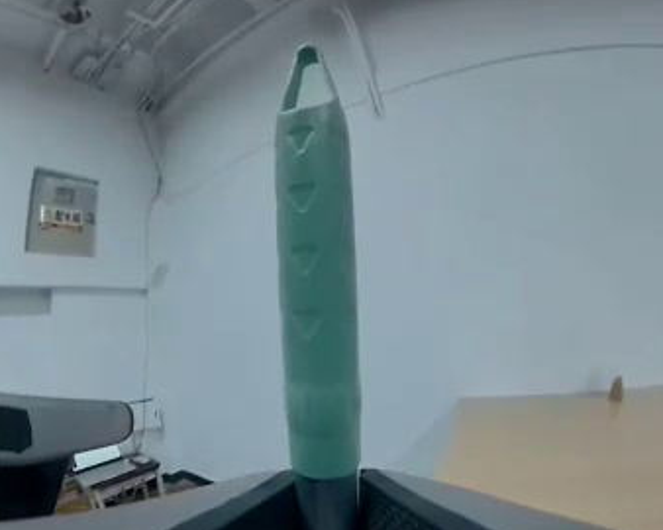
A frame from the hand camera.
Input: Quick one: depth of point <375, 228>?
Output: I'd say 133.5 cm.
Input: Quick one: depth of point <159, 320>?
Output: I'd say 198.9 cm.
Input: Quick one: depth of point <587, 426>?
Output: I'd say 56.7 cm.
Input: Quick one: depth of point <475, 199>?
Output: I'd say 114.8 cm.
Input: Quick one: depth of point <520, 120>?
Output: I'd say 109.3 cm.
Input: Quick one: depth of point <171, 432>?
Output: I'd say 183.9 cm.
